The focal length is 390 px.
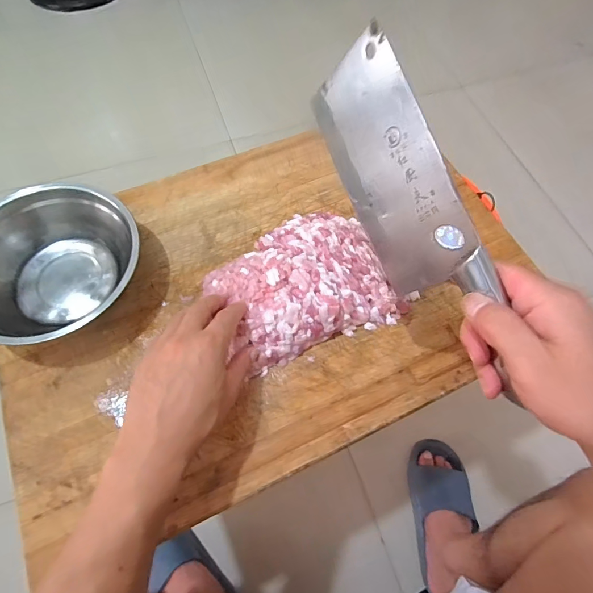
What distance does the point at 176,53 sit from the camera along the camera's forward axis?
1320 millimetres

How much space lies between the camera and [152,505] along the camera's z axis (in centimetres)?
26.5

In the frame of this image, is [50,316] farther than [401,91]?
Yes

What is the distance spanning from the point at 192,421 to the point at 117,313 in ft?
0.621

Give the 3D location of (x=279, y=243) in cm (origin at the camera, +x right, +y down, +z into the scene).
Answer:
(-2.0, -6.2, 46.0)

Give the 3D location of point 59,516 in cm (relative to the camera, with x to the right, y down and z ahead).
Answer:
(-20.7, 19.2, 33.9)

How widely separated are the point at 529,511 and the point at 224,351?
0.387 meters

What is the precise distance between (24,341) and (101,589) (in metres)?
0.220

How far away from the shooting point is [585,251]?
1.044m

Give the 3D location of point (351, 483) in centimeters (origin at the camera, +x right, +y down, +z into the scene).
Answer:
(10.8, 36.9, 76.9)

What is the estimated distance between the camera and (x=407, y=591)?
2.285 ft

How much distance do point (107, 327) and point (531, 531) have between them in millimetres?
509

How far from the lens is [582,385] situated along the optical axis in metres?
0.214

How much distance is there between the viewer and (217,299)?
39.3 cm

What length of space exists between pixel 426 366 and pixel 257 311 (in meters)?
0.186

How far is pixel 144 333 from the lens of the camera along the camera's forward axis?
415 millimetres

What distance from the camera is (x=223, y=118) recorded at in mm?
1224

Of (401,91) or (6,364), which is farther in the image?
(6,364)

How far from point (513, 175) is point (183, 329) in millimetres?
1216

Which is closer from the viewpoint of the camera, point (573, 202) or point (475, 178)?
point (573, 202)

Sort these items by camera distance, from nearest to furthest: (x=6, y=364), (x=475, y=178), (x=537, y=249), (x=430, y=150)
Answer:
(x=430, y=150) < (x=6, y=364) < (x=537, y=249) < (x=475, y=178)

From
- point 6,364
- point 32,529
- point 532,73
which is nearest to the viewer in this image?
point 32,529

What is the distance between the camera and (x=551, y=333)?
22.6 cm
